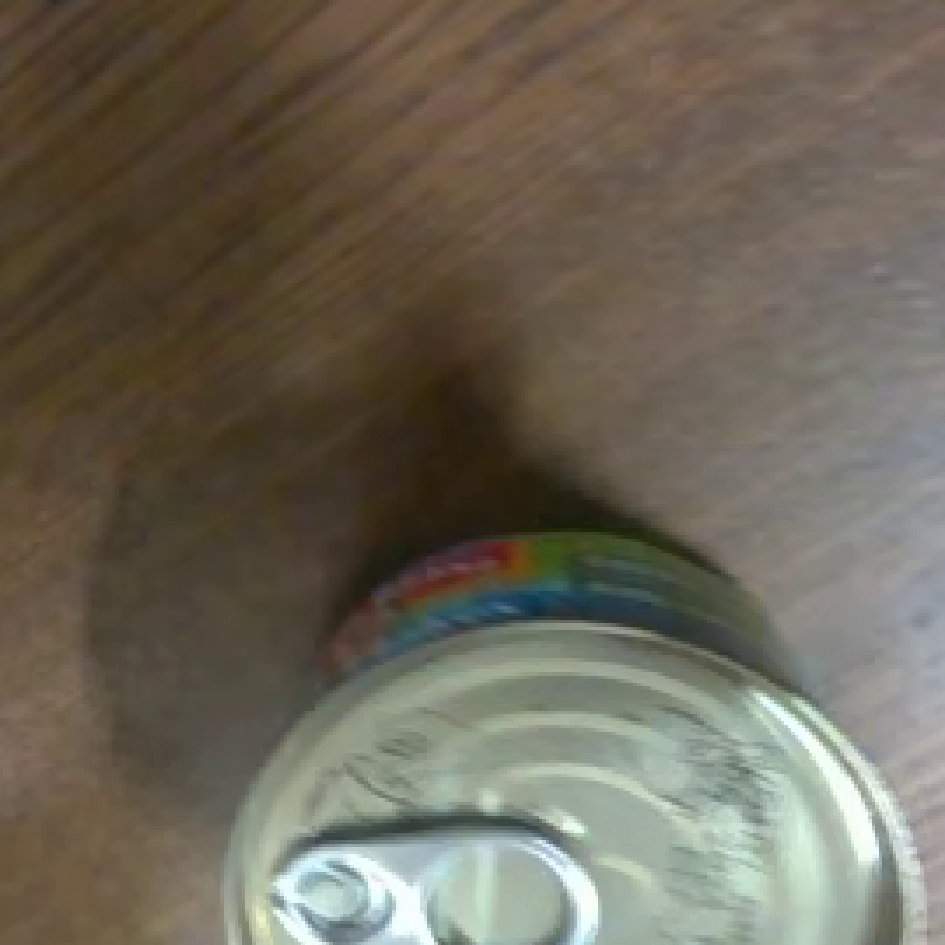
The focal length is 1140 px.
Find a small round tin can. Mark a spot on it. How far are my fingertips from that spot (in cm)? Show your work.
Where the fingertips would meet: pixel (414, 913), depth ≈ 9.5 cm
Small round tin can: pixel (579, 887), depth ≈ 12.9 cm
Forward = object depth - fingertip depth = 12.9 - 9.5 = 3.4 cm
Right of the fingertips ≈ 1.9 cm
Down from the fingertips ≈ 1.0 cm
Straight-line distance = √(forward² + right² + down²) = √(3.4² + 1.9² + 1.0²) = 4.0 cm
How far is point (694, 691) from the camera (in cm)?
12.0
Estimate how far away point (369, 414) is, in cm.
14.6
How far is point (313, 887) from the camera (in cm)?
13.0
